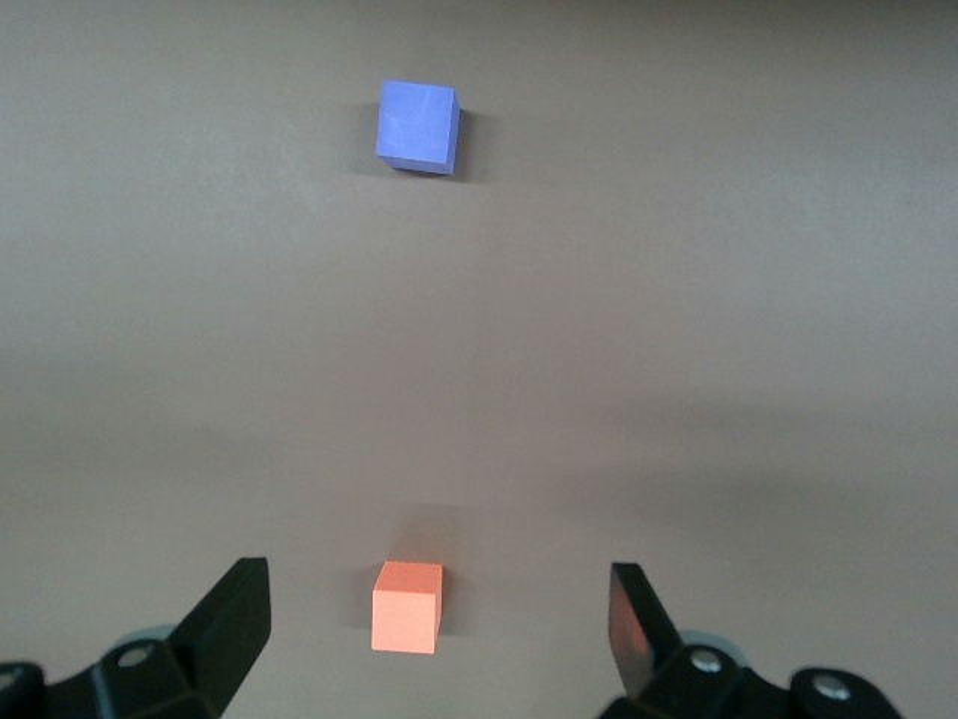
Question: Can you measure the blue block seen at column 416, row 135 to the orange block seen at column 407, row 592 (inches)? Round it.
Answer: 16

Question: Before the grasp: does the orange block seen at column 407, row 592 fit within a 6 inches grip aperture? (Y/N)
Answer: Y.

